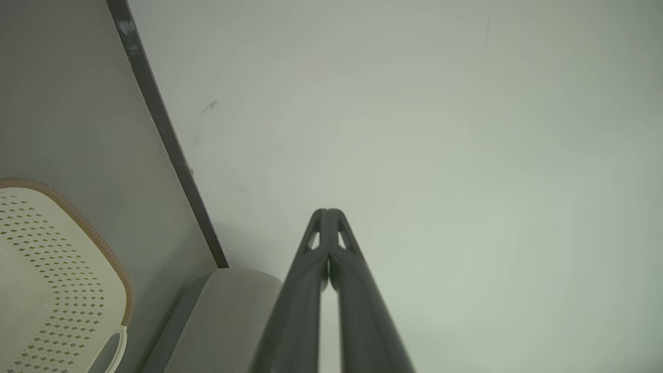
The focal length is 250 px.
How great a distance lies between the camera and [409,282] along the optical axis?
0.99 meters

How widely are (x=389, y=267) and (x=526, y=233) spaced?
462 mm

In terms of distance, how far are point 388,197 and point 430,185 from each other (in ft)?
0.44

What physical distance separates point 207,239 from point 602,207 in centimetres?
126.3

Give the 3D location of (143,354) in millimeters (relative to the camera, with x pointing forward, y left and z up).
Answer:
(643, 507, -415)

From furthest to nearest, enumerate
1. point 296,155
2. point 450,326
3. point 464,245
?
point 450,326
point 464,245
point 296,155

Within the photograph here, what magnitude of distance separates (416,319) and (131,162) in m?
1.18

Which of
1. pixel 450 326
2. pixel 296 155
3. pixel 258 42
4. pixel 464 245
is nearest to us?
pixel 258 42

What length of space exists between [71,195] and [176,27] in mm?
450

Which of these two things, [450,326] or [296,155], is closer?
[296,155]

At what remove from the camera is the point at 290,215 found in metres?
0.85

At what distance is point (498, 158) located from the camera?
74.5cm

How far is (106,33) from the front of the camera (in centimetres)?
55.9

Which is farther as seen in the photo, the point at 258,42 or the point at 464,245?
the point at 464,245

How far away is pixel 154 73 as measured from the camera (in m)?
0.64

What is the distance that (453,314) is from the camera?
3.508 feet

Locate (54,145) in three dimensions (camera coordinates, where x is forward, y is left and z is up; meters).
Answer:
(0.452, 0.539, 0.105)

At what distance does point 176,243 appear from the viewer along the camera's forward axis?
2.670 feet

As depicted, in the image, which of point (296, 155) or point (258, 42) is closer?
point (258, 42)

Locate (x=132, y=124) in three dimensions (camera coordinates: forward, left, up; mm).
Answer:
(643, 532, 198)

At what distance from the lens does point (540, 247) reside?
2.686ft

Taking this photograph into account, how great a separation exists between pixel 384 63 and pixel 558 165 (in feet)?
1.84

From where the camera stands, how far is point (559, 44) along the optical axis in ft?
1.75
